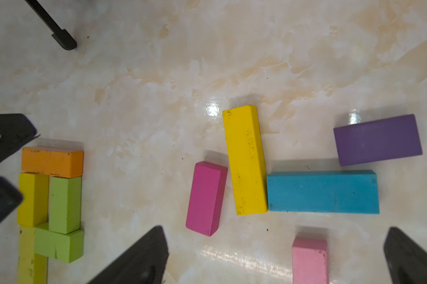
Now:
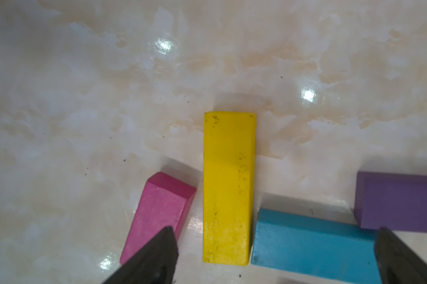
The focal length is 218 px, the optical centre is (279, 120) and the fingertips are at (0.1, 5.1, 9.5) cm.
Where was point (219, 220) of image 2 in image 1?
[242, 181]
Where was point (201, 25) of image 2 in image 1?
[214, 62]
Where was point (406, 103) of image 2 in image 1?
[355, 70]
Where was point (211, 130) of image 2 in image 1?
[227, 121]
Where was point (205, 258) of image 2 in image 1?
[237, 211]
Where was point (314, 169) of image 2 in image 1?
[302, 134]
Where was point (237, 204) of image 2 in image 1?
[251, 167]
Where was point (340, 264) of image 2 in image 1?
[333, 198]
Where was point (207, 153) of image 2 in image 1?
[227, 137]
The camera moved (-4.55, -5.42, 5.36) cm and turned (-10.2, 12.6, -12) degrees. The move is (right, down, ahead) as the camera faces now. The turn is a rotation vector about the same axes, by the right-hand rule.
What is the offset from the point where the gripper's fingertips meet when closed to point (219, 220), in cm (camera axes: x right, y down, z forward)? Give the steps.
Match in image 1: (242, 181)
Lens distortion: small
Without the rotation = (242, 181) rotated by (10.2, -12.6, 12) degrees = (184, 129)
Parallax in y = 129 − 220 = -91 px
Pixels from centre = 129 − 120 = 9 px
Depth = (focal length × move down − pixels from centre × move ahead) / parallax = (218 × (-5.42) − 9 × 5.36) / (-91) = (-1181.56 − 48.24) / (-91) = -1229.8 / (-91) = 13.5 cm
Right of the camera ≈ -3.7 cm
Down from the camera ≈ 5.8 cm
From the fingertips = (right, down, depth) − fingertips = (-3.7, 5.8, 13.5) − (0.1, 5.1, 9.5) = (-3.8, 0.7, 4.0) cm
Would closing now pinch that exact spot? no
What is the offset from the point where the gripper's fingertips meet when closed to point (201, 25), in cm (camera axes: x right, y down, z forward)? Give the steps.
Match in image 1: (214, 62)
Lens distortion: small
Without the rotation = (214, 62) rotated by (10.2, -12.6, 12) degrees = (171, -10)
Parallax in y = -10 − 25 = -35 px
Pixels from centre = -10 − 120 = -130 px
Depth = (focal length × move down − pixels from centre × move ahead) / parallax = (218 × (-5.42) − (-130) × 5.36) / (-35) = (-1181.56 − (-696.8)) / (-35) = -484.76 / (-35) = 13.9 cm
Right of the camera ≈ -4.9 cm
Down from the camera ≈ -5.6 cm
From the fingertips = (right, down, depth) − fingertips = (-4.9, -5.6, 13.9) − (0.1, 5.1, 9.5) = (-5.0, -10.7, 4.4) cm
Would closing now pinch that exact spot? no
